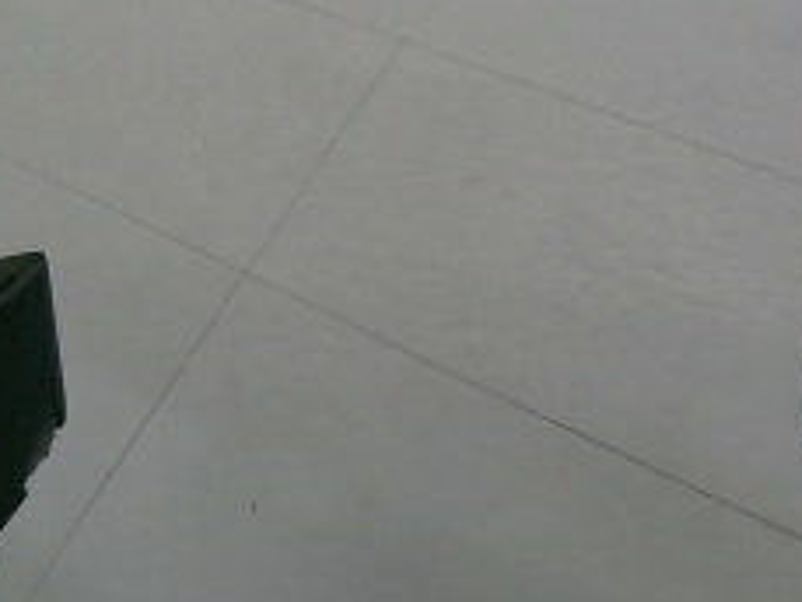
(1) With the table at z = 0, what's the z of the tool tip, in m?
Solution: About 0.079 m
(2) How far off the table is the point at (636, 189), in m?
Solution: About 0.000 m
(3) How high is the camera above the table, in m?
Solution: About 0.181 m
